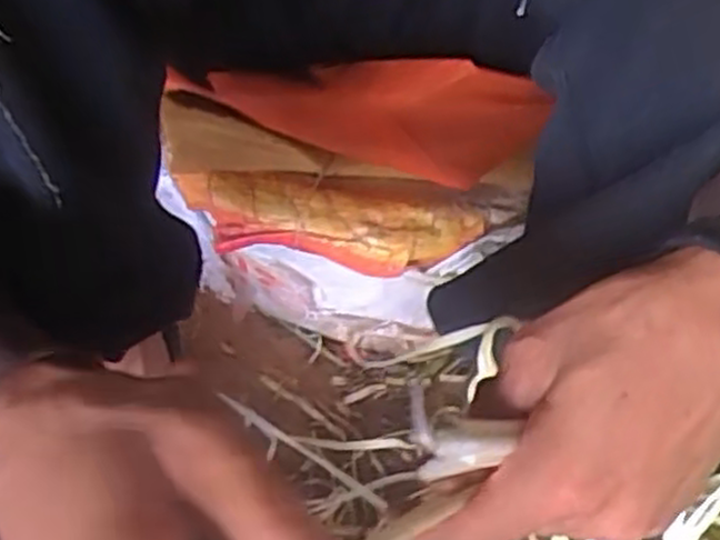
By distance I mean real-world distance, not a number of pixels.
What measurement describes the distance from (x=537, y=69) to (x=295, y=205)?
0.23 m

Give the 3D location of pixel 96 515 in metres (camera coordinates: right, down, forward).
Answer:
(-0.061, 0.056, 0.200)

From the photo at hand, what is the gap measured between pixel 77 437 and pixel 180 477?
0.03 m

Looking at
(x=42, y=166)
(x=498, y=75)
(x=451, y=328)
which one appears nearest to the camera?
(x=42, y=166)

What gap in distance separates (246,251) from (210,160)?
71mm

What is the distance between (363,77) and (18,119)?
246 millimetres

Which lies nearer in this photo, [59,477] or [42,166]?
[59,477]

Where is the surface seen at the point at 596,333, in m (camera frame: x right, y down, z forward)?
(0.068, 0.019, 0.245)

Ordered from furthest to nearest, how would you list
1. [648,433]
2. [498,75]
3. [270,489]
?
[498,75] → [648,433] → [270,489]

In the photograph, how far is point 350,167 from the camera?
56.0cm

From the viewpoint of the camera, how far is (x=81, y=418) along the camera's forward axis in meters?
0.22

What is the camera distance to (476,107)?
0.49 m

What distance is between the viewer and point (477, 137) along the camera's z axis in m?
0.49

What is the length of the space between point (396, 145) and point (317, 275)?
124 millimetres

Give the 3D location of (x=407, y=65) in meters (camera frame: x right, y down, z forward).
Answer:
(0.027, -0.118, 0.492)

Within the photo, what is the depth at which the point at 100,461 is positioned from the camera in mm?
210

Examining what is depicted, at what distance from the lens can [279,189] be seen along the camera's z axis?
55.9cm

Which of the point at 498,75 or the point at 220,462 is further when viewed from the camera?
the point at 498,75

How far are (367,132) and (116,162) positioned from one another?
0.616 feet

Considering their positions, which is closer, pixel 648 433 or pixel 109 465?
pixel 109 465

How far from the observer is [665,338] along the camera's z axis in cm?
23.7

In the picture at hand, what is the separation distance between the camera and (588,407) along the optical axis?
0.24 meters

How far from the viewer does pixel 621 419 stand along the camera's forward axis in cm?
23.1
